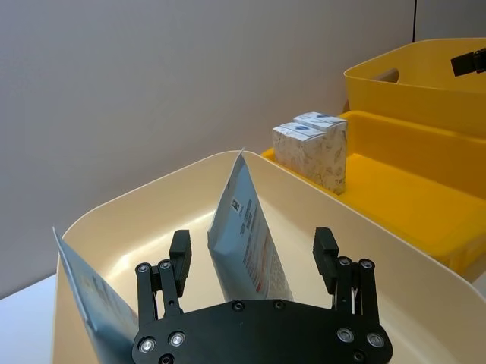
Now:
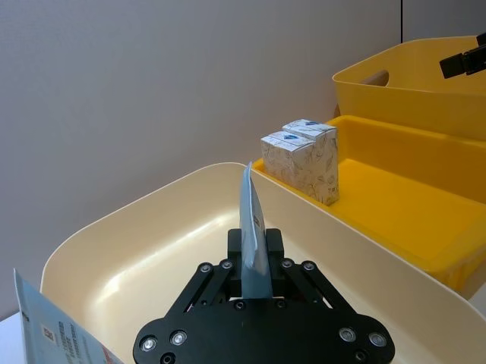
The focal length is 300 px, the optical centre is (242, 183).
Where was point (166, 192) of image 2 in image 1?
[178, 177]
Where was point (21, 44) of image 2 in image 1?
[47, 25]
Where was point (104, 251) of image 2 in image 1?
[116, 230]
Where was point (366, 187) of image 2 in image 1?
[372, 181]
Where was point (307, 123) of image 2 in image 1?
[318, 115]
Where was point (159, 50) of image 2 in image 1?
[177, 37]
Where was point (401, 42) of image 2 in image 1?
[413, 41]
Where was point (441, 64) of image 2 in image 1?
[452, 61]
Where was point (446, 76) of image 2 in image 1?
[456, 74]
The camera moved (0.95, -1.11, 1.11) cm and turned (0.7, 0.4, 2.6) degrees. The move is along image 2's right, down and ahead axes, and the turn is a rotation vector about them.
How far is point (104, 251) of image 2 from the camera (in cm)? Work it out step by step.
Match in image 1: (116, 230)
Lens distortion: small
Without the rotation = (116, 230) rotated by (-0.7, -0.4, -2.6) degrees = (116, 240)
Parallax in x = 116 − 104 = 12 px
Pixels from centre = 116 − 242 = -126 px
Depth = (focal length × move right − pixels from centre × move ahead) / parallax = (300 × 0.95 − (-126) × 1.11) / 12 = (285 − (-139.86)) / 12 = 424.86 / 12 = 35.4 cm
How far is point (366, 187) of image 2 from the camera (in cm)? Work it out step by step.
Match in image 1: (372, 181)
Lens distortion: small
Without the rotation = (372, 181) rotated by (-0.7, -0.4, -2.6) degrees = (369, 179)
Parallax in y = 179 − 187 = -8 px, too small to triangulate
Estimated depth ≈ 39.3 cm
